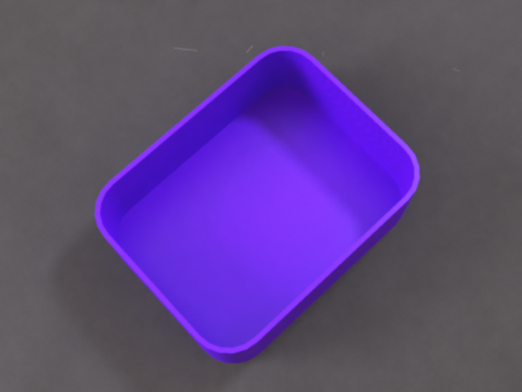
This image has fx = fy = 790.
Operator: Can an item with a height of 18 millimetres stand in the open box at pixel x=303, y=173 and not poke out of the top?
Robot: yep
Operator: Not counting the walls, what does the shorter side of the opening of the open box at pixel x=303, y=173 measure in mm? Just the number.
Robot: 75
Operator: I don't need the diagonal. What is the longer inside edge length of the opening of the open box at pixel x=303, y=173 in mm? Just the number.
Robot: 99
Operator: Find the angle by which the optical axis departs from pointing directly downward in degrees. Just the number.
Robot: 18
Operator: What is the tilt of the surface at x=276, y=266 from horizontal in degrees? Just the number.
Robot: 0
